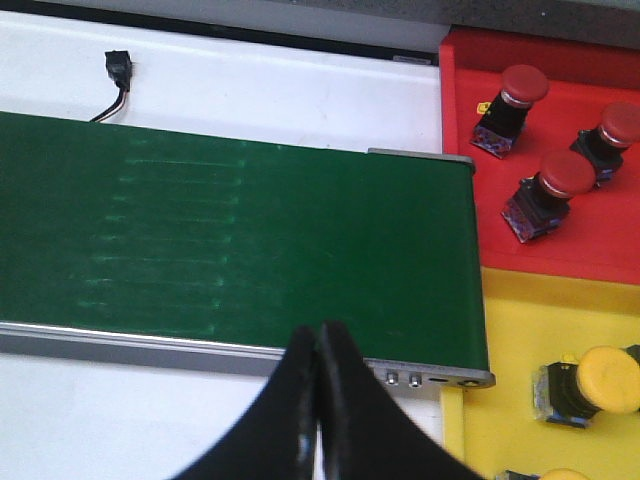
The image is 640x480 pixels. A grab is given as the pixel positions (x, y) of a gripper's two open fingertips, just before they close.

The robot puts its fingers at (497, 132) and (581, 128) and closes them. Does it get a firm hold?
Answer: No

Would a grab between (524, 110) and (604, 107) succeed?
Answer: No

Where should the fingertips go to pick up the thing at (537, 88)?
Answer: [[478, 93], [543, 123]]

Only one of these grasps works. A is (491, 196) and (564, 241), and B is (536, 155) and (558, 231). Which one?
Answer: B

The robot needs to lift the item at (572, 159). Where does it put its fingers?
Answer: [[515, 170], [583, 217]]

